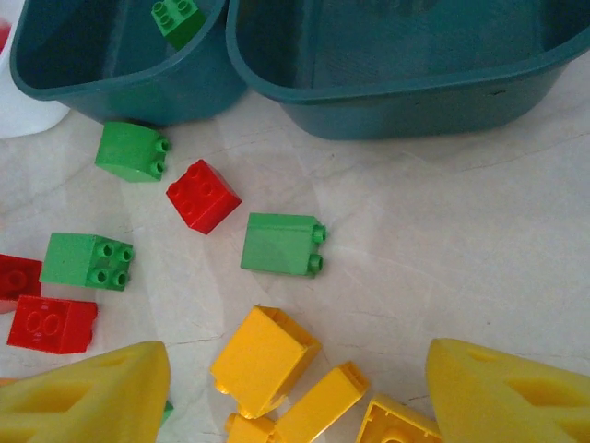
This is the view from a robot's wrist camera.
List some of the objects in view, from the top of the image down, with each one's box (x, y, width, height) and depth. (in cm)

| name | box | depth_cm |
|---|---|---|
| teal plastic bin | [227, 0, 363, 139] | 22.4 |
| teal plastic bin | [11, 0, 235, 126] | 29.4 |
| green toy block | [151, 0, 55, 50] | 25.7 |
| green toy block | [95, 122, 76, 60] | 23.6 |
| red toy block | [167, 160, 75, 74] | 21.2 |
| green toy block | [241, 213, 86, 64] | 19.4 |
| green toy block | [40, 233, 94, 58] | 21.7 |
| red toy block | [7, 295, 91, 59] | 22.0 |
| yellow toy block | [211, 306, 110, 112] | 16.2 |
| yellow toy block | [274, 362, 96, 81] | 14.9 |
| yellow toy block | [356, 394, 86, 49] | 15.5 |

